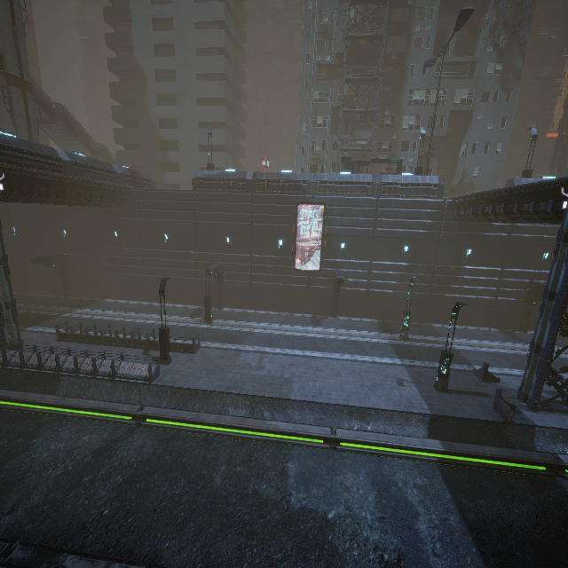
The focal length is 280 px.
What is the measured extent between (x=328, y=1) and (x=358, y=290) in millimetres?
36671

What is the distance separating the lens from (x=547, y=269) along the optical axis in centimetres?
2652

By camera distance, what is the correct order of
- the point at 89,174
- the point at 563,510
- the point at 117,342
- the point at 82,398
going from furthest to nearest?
the point at 89,174 → the point at 117,342 → the point at 82,398 → the point at 563,510

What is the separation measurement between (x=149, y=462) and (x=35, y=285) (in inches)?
1249

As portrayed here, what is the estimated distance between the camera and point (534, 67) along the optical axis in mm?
54531

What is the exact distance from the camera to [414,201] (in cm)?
2617

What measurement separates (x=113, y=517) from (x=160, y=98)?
4782 centimetres

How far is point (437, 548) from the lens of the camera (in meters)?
9.73

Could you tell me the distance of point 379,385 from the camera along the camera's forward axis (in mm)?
17328

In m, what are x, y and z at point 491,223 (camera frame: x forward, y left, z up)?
(25.89, -18.89, 5.54)

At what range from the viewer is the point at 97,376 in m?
17.0

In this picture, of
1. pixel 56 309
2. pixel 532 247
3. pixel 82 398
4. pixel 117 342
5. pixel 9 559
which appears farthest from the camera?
pixel 56 309

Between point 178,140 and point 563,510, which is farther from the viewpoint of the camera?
point 178,140

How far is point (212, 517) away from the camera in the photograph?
1041cm

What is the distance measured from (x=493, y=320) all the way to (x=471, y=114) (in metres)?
27.4

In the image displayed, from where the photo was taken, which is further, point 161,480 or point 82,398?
point 82,398

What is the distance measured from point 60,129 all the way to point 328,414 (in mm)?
46867

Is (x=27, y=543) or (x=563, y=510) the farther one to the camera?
(x=563, y=510)

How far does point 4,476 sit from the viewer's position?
38.4 ft

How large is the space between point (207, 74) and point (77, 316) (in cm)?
3542

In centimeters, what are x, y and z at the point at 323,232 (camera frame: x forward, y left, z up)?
(2734, -380, 500)

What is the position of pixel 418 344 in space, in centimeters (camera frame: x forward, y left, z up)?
(2341, -1108, -501)

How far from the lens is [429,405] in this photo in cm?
1565
